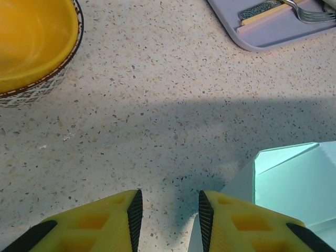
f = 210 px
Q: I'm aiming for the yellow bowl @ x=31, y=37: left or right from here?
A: With respect to the fingers, the yellow bowl @ x=31, y=37 is located on the left.
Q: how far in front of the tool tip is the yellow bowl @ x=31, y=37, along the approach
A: Counting only the direction the gripper points, the yellow bowl @ x=31, y=37 is ahead of the jaw tips by 9.9 centimeters.
